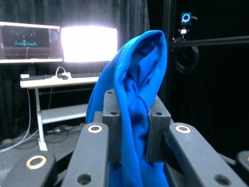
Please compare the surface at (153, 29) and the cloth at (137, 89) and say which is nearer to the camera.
The cloth at (137, 89).
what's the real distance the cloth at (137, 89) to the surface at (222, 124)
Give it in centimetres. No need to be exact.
137 centimetres.
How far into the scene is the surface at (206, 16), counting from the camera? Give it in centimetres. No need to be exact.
123 centimetres.
